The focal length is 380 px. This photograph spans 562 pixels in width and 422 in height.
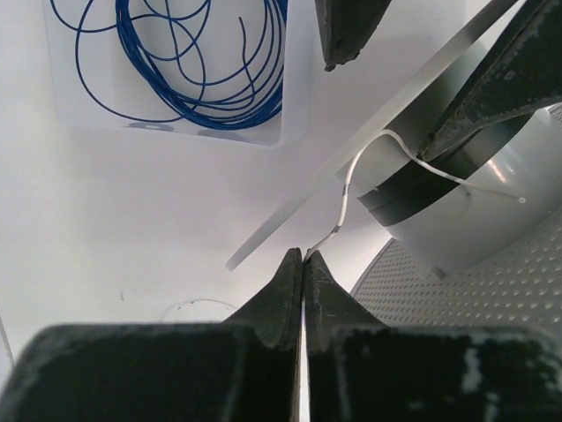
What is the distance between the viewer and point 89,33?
1.032ft

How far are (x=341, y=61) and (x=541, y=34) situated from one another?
0.236ft

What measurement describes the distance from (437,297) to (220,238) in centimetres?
21.5

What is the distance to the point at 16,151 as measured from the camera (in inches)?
14.80

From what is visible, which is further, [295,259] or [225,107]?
[225,107]

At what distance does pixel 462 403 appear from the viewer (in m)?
0.029

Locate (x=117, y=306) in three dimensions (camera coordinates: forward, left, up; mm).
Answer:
(391, 163, -96)

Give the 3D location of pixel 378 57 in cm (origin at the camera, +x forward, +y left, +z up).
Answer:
(25.0, -6.5, 10.3)

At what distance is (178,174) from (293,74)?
0.133m

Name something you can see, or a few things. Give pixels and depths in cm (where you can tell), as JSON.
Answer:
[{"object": "thin pale cable", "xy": [345, 188]}, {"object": "white perforated spool", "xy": [497, 202], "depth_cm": 13.4}]

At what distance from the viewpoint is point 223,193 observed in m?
0.317

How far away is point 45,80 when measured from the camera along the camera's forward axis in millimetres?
343

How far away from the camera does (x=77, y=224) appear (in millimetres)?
378

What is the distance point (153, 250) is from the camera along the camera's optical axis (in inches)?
14.04

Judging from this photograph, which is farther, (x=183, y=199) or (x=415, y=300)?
(x=183, y=199)

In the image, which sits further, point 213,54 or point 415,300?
point 213,54

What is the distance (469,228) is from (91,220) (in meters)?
0.340

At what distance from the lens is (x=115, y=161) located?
342 mm
